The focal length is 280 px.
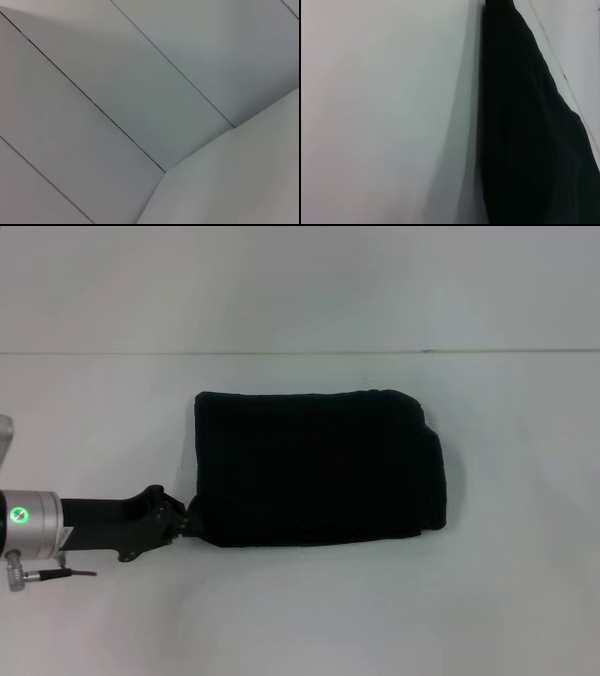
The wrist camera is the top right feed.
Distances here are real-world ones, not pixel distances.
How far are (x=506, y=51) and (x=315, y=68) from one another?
188 mm

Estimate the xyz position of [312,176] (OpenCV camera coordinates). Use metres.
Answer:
(-0.055, 0.025, 0.117)

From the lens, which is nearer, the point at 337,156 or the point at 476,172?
the point at 337,156

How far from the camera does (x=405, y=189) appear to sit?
0.526ft

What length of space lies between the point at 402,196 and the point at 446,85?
0.278ft

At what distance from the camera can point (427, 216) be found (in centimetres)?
17.5

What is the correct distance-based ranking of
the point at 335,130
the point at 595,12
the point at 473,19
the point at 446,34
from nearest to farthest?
the point at 335,130 < the point at 446,34 < the point at 473,19 < the point at 595,12

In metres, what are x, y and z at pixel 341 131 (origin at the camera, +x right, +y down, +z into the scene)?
(-0.048, 0.008, 0.130)

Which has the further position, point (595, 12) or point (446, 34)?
point (595, 12)

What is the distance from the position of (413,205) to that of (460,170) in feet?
0.185

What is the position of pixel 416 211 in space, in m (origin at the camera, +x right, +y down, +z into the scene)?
(-0.018, 0.057, 0.167)

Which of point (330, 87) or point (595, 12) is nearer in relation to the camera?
point (330, 87)

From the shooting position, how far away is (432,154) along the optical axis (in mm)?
184

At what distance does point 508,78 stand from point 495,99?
0.025 m

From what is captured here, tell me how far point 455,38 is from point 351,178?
13.6 centimetres

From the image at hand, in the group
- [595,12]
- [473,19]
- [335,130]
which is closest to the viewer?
[335,130]

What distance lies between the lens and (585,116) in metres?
0.661

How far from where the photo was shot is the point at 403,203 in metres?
0.159

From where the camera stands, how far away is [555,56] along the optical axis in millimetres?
470

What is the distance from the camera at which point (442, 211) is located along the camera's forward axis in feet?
0.618

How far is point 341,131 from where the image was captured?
5.09 inches

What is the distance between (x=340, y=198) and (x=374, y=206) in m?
0.020

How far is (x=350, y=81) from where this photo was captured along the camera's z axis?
0.447 ft
